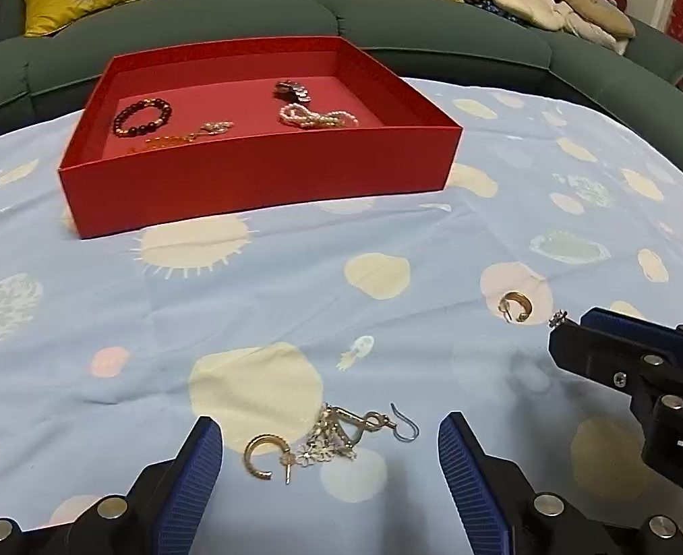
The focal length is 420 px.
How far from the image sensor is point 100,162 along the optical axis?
18.4 cm

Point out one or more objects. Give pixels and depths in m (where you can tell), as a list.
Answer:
- pearl strand (316,117)
- green sofa (398,29): 0.881 m
- gold chain (179,139)
- gold hoop earring (263,454)
- dark bead bracelet (140,117)
- red tray (263,175): 0.228 m

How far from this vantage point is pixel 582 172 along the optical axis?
1.147 ft

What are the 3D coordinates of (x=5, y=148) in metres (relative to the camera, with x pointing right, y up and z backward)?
(-0.319, 0.135, -0.291)

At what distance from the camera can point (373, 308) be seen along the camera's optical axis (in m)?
0.198

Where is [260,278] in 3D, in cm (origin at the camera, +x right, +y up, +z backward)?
(-4.0, 0.0, -20.4)

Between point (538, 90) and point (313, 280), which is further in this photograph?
point (538, 90)

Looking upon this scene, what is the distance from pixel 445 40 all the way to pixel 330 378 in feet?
3.380

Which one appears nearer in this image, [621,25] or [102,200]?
[102,200]

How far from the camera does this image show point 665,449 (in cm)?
7.3

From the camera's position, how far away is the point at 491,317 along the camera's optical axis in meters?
0.203

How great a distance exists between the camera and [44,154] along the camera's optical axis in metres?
0.280

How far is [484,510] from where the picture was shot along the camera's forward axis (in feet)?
0.252

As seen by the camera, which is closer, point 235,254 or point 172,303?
point 172,303

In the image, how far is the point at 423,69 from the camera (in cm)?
94.6

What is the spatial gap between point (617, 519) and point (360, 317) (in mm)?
153

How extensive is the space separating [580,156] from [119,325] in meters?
0.439

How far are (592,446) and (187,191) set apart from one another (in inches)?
9.59
